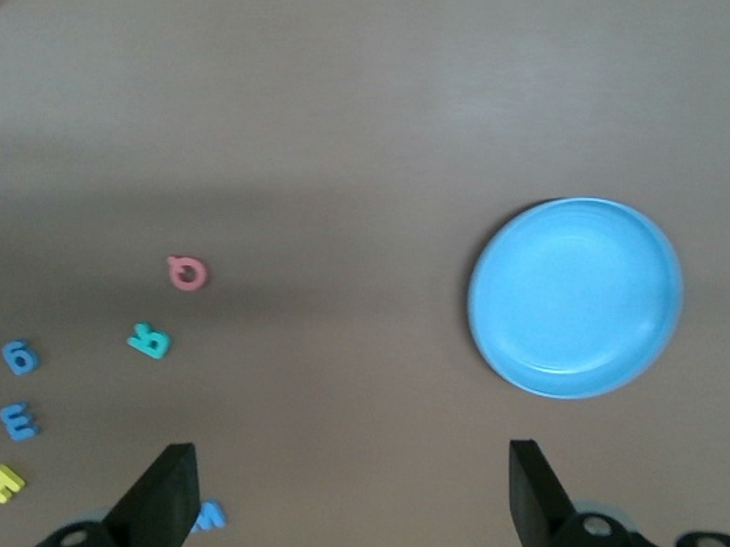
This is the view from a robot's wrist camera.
Q1. i wonder if the blue plate is wider than 300 millimetres
A1. no

